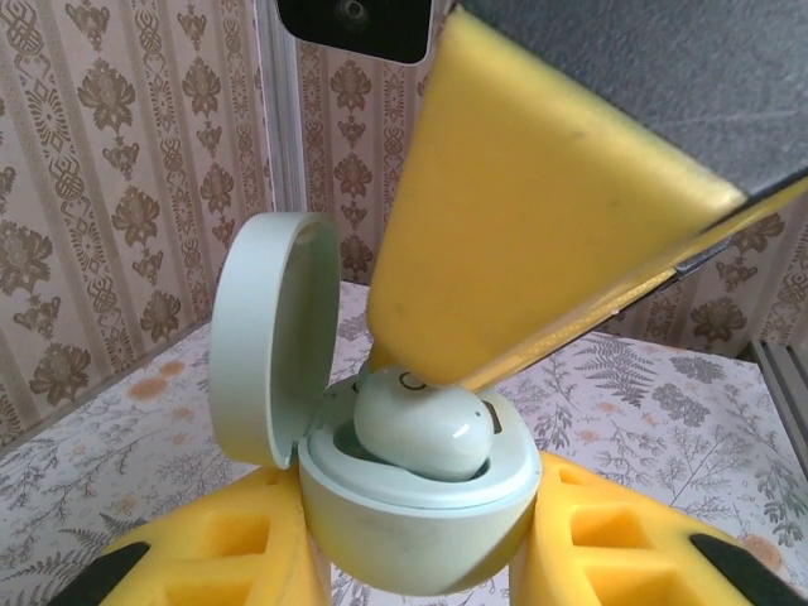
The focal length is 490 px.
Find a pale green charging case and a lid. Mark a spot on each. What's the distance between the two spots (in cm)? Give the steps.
Pale green charging case: pixel (410, 511), depth ≈ 6.3 cm
Lid: pixel (268, 342), depth ≈ 6.0 cm
Offset in the image plane ≈ 2.8 cm
Depth offset = 6.3 − 6.0 = 0.3 cm
Total distance = √(offset in the image plane² + depth offset²) = √(2.8² + 0.3²) = 2.8 cm
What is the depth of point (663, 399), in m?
0.553
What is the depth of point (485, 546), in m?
0.066
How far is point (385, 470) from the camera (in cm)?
6.7
